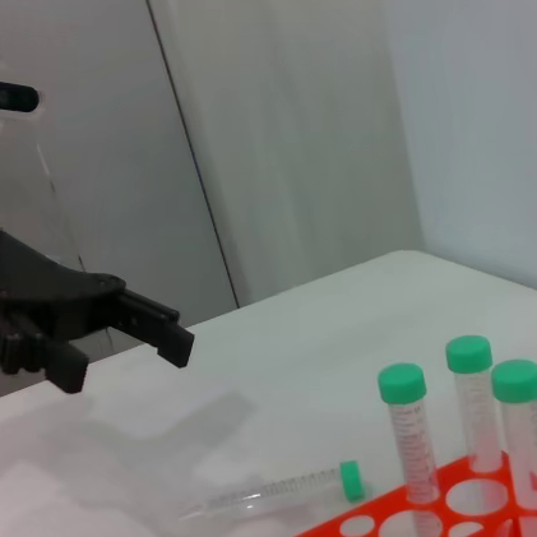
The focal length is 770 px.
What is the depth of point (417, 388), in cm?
30.8
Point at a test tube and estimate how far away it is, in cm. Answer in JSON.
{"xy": [467, 351], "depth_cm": 32.1}
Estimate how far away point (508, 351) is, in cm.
62.4
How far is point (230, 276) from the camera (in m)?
1.71
